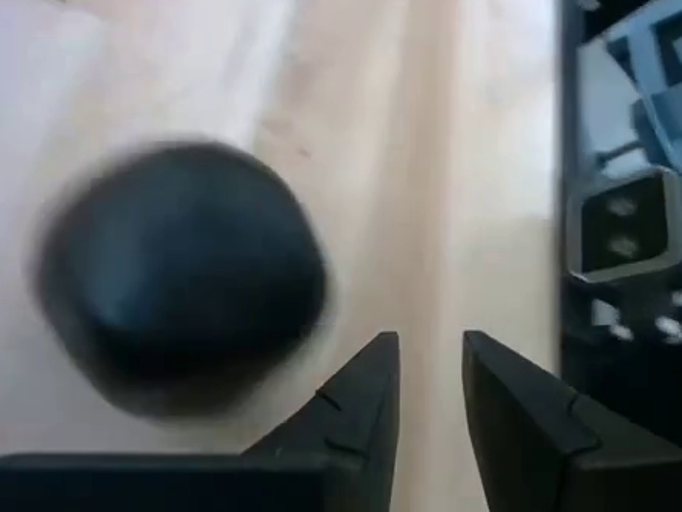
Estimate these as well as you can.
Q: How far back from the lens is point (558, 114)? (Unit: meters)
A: 0.244
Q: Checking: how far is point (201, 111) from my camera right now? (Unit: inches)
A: 5.9
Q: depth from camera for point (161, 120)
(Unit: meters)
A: 0.142
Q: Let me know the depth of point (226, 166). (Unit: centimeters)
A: 10.3
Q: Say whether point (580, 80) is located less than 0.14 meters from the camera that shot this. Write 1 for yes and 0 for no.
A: 0
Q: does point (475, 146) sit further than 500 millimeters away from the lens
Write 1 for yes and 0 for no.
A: 0
